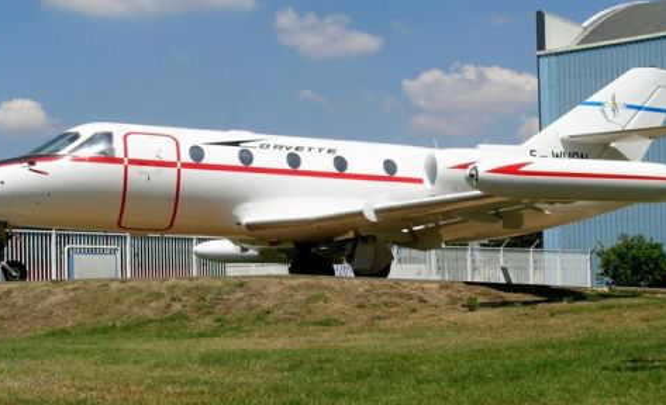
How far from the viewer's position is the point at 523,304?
19.2 meters

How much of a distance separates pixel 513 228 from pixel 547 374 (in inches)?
479

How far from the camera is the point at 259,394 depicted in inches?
362

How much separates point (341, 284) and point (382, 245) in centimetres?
471

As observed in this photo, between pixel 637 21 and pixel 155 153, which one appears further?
pixel 637 21

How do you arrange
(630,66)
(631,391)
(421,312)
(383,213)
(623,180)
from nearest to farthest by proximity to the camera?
(631,391)
(623,180)
(421,312)
(383,213)
(630,66)

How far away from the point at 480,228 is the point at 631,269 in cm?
2100

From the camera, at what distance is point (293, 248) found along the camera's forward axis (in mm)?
24129

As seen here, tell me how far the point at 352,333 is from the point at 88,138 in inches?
282

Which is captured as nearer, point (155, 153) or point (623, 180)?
point (623, 180)

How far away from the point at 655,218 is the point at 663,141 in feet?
10.7

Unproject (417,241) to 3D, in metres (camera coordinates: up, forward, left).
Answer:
(-0.85, 23.08, -1.85)

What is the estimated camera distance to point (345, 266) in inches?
1335

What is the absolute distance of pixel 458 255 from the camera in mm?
33942

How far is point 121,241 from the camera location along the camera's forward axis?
2853cm

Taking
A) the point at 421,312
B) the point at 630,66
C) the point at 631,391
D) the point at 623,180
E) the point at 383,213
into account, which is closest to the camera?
the point at 631,391

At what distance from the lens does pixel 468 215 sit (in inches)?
827

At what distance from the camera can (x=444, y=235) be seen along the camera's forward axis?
23226mm

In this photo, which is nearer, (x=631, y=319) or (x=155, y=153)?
(x=631, y=319)

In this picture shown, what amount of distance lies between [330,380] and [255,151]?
11.7 meters

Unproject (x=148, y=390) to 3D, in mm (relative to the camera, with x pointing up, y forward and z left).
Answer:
(-1688, 9446, 1657)

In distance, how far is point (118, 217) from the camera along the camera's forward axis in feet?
66.9

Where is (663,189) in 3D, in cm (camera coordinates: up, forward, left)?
(18, 1425, -446)
